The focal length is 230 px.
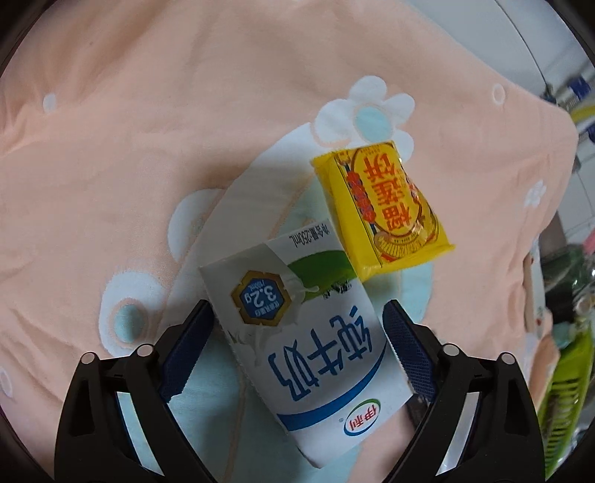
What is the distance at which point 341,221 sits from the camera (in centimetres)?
14.5

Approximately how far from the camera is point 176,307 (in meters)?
0.107

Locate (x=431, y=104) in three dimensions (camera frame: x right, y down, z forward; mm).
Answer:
(121, -124, 158)

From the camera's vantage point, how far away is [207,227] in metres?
0.128

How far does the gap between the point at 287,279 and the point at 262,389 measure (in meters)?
0.046

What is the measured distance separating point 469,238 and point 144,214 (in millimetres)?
296

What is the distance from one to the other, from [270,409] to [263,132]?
173 millimetres

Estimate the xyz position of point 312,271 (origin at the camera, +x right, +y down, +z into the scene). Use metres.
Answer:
(0.005, 0.013, 0.094)

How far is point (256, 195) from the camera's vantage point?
0.478 feet

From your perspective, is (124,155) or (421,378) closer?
(421,378)

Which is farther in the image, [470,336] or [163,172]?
[470,336]

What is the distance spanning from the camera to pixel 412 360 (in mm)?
75

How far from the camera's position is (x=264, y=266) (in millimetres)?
89

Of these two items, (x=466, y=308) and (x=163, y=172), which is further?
(x=466, y=308)

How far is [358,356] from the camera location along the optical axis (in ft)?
0.287

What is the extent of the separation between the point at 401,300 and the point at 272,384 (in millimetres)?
118

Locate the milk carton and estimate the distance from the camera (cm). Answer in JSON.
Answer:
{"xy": [316, 353], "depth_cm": 8.3}

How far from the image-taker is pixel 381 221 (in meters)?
0.141
